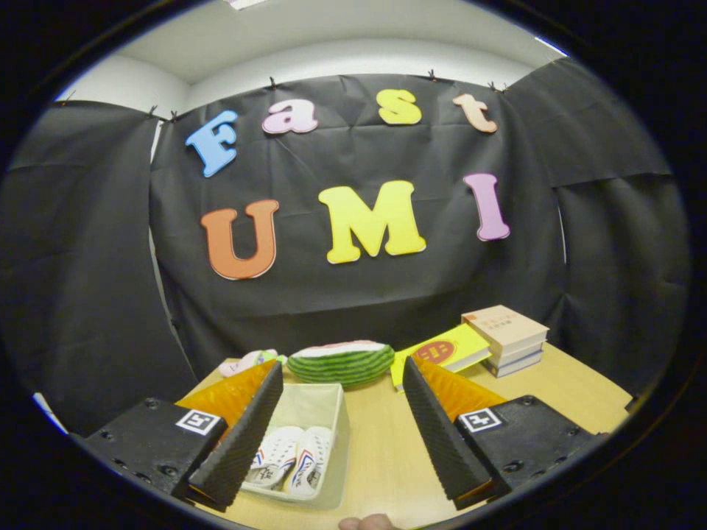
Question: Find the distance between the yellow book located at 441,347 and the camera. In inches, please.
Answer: 24 inches.

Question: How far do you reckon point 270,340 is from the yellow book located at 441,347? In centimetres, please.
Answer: 58 centimetres.

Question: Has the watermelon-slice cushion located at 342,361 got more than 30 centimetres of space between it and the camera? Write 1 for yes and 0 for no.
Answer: 1

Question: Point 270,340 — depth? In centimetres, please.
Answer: 79 centimetres.

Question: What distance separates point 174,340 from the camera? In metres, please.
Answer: 0.75 metres.

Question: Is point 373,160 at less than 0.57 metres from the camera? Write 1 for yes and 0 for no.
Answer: 0

